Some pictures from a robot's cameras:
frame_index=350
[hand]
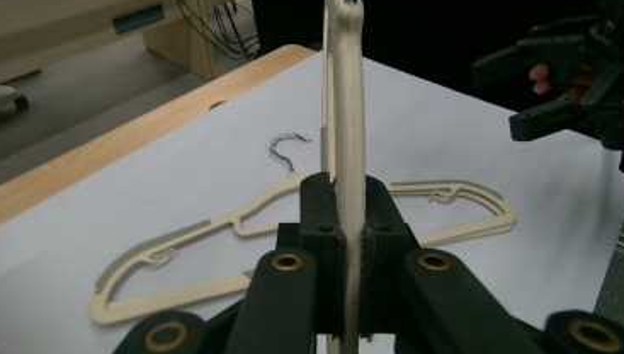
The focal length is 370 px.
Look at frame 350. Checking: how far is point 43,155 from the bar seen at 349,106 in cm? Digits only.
167.9
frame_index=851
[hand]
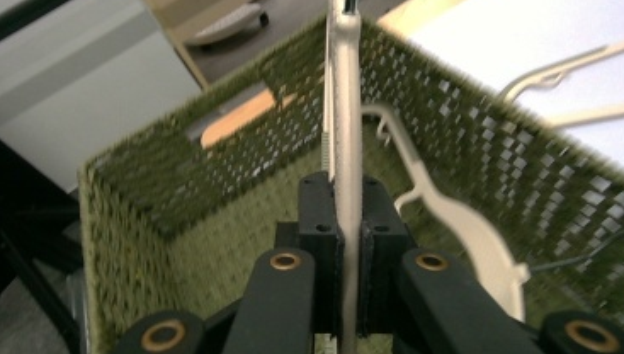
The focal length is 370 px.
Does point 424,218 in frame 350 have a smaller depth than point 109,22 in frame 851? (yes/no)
yes
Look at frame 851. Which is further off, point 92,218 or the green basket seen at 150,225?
green basket seen at 150,225
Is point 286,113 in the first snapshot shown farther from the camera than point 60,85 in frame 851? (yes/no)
no
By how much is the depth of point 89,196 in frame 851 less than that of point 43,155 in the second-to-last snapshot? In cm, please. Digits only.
111.9
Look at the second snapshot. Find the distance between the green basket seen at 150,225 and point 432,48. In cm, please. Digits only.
36.2
